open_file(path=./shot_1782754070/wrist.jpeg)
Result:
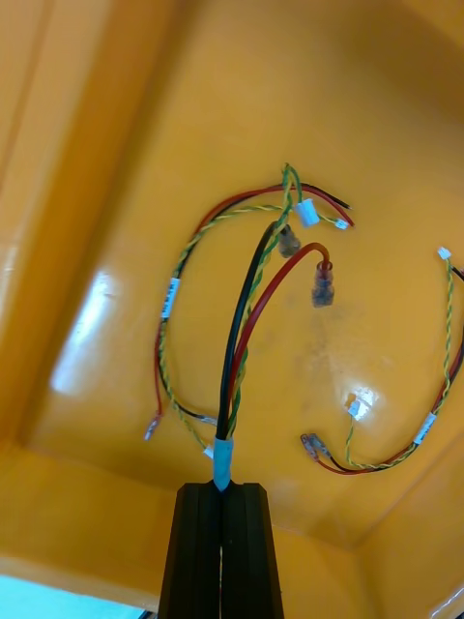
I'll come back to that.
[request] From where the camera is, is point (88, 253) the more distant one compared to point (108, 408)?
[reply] no
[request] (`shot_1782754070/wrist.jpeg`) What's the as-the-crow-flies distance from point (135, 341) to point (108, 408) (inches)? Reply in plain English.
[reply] It's about 2.0 inches.
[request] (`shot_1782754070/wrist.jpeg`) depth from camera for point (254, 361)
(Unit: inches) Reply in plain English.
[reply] The depth is 8.9 inches.
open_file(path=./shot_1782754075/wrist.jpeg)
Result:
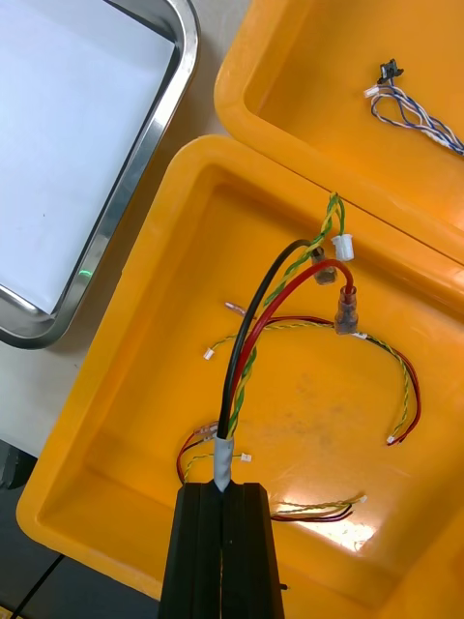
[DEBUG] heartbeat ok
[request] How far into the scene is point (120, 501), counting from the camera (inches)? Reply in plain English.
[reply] Estimated at 12.7 inches.
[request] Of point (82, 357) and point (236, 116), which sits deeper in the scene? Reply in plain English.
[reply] The farther one is point (82, 357).
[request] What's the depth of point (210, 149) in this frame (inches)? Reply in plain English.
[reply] Roughly 7.9 inches.
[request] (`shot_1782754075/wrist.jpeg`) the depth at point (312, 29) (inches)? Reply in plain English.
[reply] 9.4 inches from the camera.
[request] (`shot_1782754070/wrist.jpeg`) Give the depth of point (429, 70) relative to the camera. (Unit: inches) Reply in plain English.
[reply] Looks like 6.7 inches.
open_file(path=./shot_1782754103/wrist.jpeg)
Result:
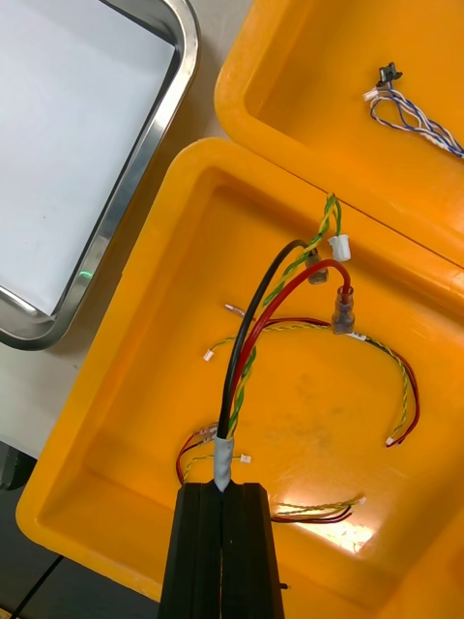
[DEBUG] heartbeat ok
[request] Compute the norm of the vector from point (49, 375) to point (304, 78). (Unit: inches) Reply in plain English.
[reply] My estimate is 11.7 inches.
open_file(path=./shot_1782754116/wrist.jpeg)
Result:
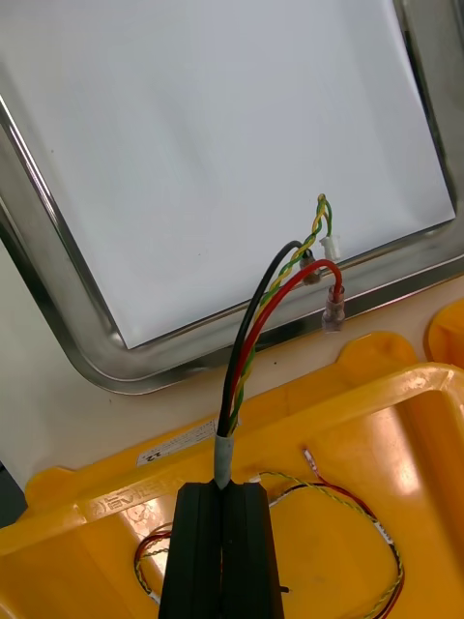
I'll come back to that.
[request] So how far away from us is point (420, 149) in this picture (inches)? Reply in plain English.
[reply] 8.3 inches or so.
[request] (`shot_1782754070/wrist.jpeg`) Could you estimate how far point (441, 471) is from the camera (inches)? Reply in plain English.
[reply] It's 10.3 inches away.
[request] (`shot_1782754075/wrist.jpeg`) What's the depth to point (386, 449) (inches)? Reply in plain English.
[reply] Its depth is about 12.1 inches.
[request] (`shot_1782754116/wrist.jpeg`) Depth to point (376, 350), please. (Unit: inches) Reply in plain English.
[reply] Approximately 9.2 inches.
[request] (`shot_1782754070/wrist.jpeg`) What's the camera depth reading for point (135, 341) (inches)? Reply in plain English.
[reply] The camera is 8.6 inches from point (135, 341).
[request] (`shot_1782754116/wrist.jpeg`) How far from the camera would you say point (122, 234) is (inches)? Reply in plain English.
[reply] Maybe 9.0 inches.
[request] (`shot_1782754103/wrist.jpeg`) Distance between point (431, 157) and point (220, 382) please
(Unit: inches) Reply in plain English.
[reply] ~8.6 inches
